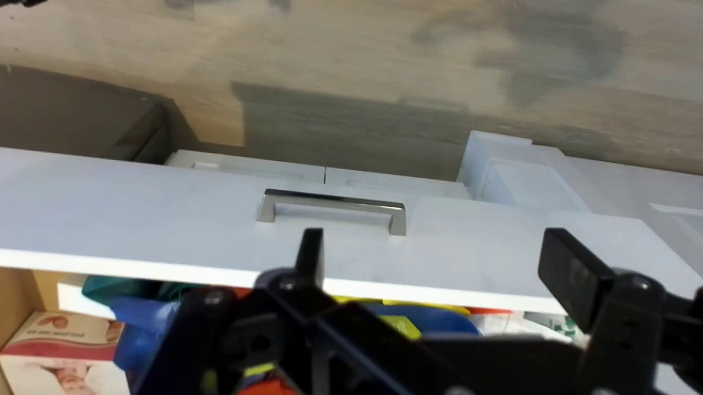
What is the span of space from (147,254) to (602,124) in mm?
1286

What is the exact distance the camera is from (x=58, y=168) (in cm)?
43.5

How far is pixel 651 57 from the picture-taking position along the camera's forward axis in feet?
3.621

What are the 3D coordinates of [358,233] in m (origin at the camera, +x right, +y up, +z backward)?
(0.007, -0.035, -0.406)

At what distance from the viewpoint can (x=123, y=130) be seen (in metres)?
0.920

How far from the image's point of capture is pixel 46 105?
951 mm

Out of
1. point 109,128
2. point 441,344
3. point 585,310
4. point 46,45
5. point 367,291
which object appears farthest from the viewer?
point 46,45

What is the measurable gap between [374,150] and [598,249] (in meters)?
0.856

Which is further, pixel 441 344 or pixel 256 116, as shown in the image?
pixel 256 116

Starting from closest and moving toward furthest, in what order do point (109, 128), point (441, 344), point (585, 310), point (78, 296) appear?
point (441, 344)
point (585, 310)
point (78, 296)
point (109, 128)

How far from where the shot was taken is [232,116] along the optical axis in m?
1.187

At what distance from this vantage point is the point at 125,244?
1.152 ft

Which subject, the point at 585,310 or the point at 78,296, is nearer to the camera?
the point at 585,310

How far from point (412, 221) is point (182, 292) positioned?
246mm

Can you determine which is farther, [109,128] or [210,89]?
[210,89]

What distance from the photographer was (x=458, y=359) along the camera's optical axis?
88 mm

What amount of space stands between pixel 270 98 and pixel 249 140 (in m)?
0.151

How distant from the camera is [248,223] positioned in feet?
1.306

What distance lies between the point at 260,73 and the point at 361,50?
0.920 ft

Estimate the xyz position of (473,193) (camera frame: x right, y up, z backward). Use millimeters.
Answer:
(345, 11, -1164)

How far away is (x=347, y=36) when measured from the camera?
107.2 cm

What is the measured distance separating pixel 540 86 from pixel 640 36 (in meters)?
0.265

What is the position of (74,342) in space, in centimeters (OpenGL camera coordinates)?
(-32.7, -17.1, -48.8)
